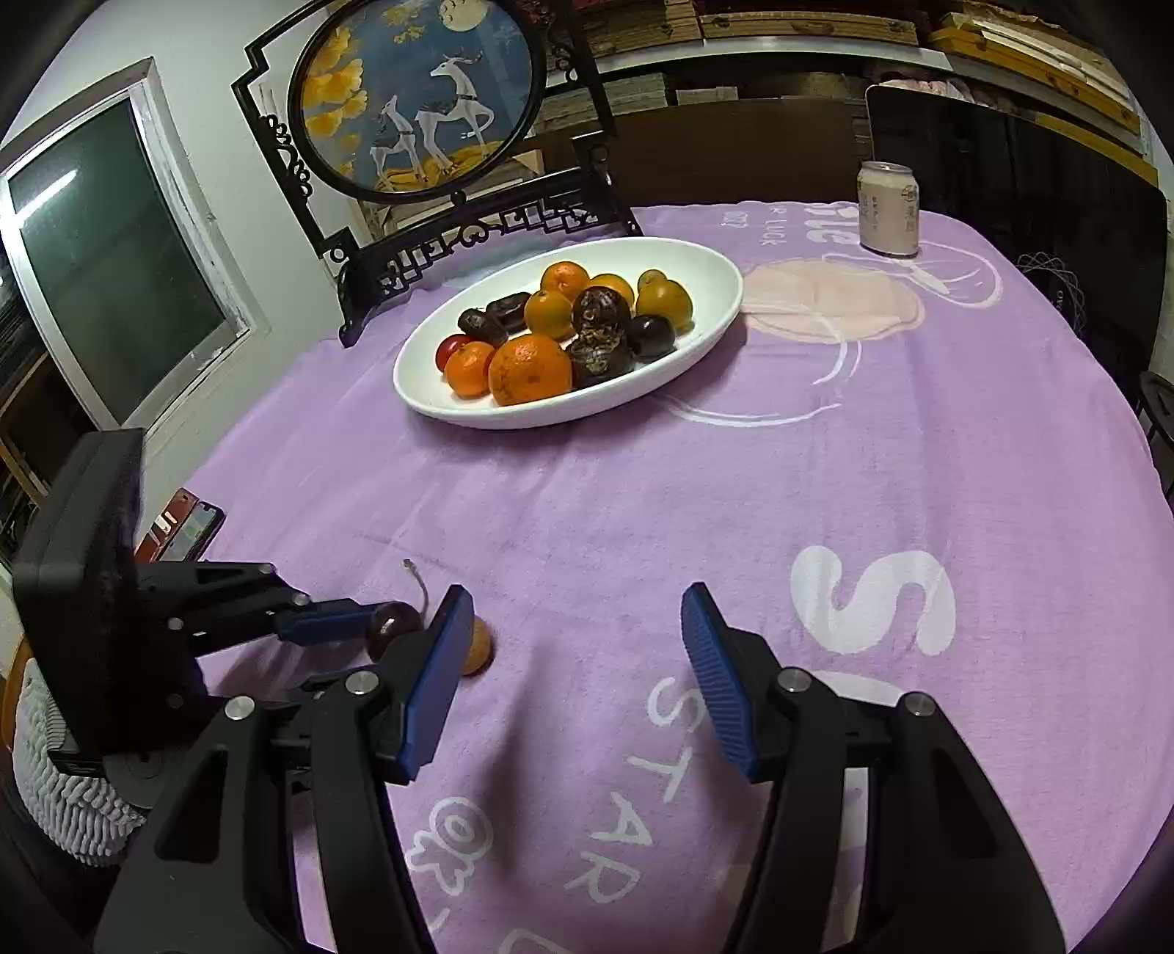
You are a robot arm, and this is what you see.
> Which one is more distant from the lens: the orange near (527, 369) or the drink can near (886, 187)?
drink can
